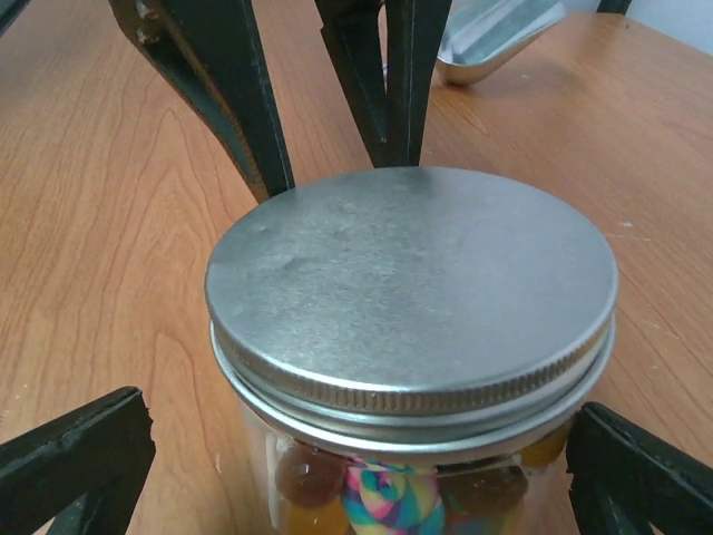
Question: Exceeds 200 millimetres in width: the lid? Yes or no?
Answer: No.

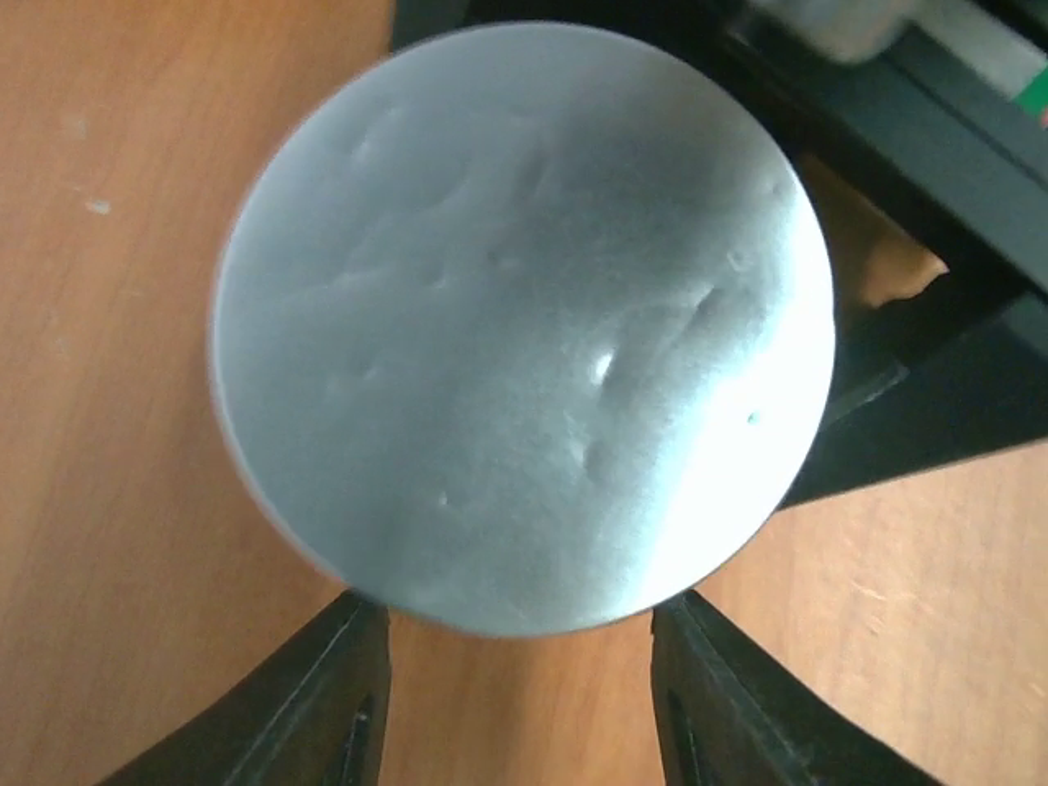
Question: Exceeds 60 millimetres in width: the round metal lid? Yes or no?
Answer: Yes.

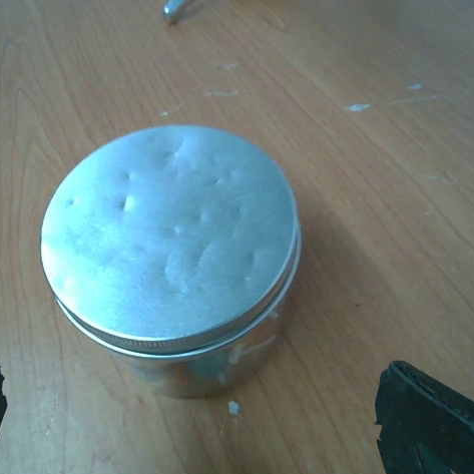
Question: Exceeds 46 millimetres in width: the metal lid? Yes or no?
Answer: Yes.

